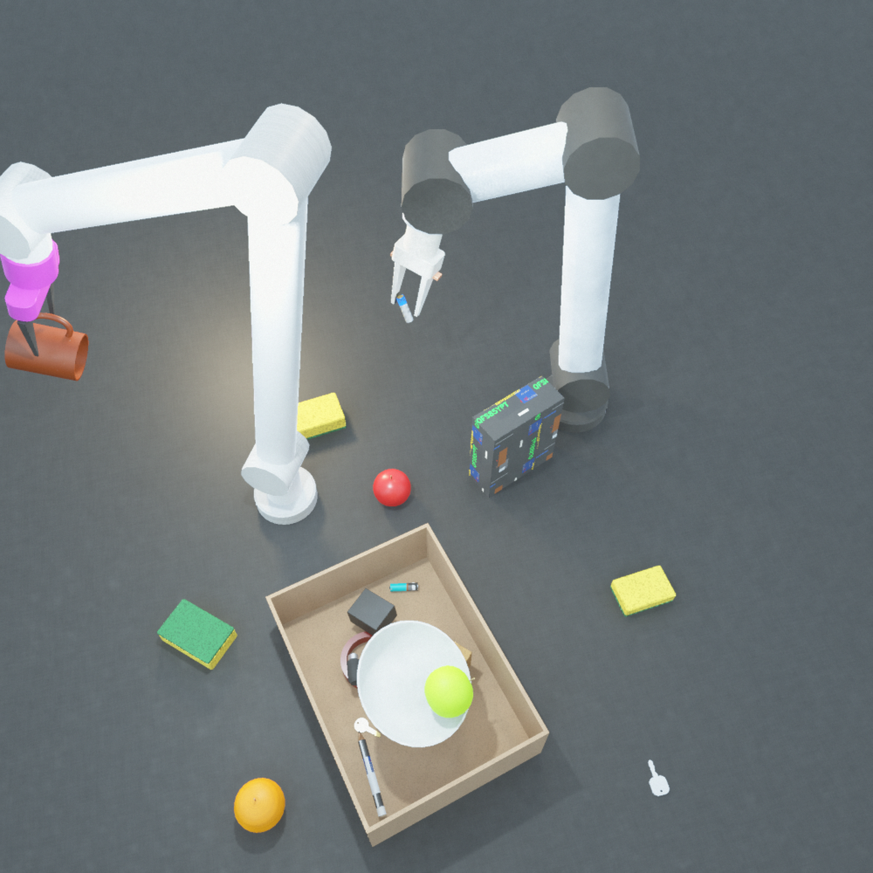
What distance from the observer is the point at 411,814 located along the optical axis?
47.44 inches

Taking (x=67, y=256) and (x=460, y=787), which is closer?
(x=460, y=787)

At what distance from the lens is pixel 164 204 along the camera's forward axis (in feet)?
3.214

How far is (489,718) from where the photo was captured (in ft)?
4.456

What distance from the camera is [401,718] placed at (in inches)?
50.18

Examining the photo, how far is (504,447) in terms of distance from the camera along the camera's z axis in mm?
1479

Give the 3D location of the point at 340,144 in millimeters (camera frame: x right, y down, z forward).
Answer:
(-258, -790, 2222)

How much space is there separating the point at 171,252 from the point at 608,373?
3.537 ft

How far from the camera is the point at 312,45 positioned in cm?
249.4

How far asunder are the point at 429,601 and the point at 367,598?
0.405ft

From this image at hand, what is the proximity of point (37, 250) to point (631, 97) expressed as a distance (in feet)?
5.823

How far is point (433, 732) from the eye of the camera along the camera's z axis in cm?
126.4

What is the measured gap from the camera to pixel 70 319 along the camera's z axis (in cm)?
186.2

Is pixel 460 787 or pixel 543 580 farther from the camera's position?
pixel 543 580

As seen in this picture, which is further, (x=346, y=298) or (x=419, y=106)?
(x=419, y=106)

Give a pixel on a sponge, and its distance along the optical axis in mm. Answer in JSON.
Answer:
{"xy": [319, 416], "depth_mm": 1664}

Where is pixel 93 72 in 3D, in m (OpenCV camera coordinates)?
(-1.006, -1.070, 2.413)

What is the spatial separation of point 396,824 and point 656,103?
6.580 feet

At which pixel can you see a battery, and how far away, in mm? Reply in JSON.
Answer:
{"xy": [403, 587], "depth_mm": 1475}
